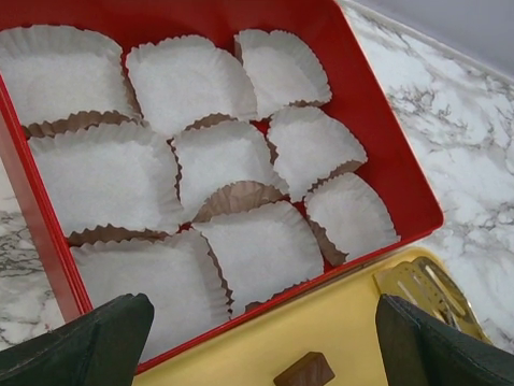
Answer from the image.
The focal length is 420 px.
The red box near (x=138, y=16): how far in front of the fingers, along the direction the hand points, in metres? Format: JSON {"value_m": 0.198}
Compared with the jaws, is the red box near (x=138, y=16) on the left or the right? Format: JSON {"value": "left"}
